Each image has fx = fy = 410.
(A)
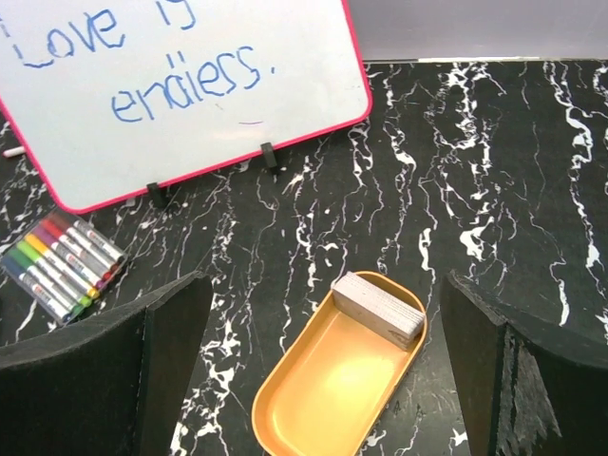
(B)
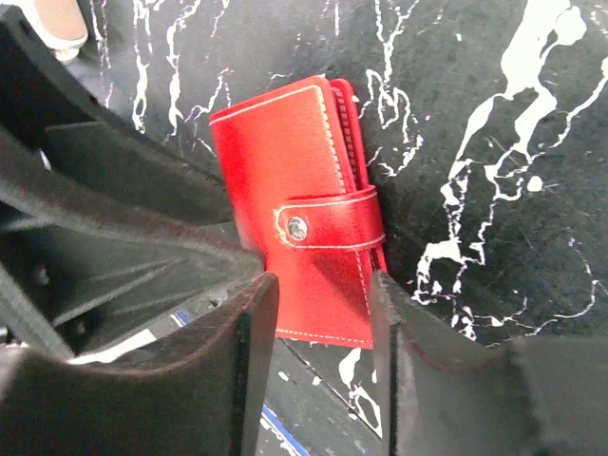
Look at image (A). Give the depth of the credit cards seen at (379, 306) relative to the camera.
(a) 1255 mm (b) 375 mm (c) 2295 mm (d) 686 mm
(b) 375 mm
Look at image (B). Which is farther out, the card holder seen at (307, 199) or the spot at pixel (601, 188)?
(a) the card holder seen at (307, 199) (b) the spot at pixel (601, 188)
(a) the card holder seen at (307, 199)
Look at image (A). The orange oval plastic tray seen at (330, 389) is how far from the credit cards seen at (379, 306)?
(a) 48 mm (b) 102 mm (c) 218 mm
(b) 102 mm
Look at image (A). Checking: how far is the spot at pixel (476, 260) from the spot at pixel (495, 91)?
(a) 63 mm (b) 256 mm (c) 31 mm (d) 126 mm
(b) 256 mm
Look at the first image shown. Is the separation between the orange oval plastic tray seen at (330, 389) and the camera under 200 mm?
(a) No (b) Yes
(a) No
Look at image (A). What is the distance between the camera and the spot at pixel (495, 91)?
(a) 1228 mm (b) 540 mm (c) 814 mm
(b) 540 mm
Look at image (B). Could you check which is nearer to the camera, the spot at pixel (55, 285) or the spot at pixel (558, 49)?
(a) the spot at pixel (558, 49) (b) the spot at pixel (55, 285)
(a) the spot at pixel (558, 49)
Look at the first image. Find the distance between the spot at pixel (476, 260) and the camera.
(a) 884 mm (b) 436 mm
(b) 436 mm
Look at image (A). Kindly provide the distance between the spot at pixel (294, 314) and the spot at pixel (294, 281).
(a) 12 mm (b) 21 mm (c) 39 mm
(c) 39 mm
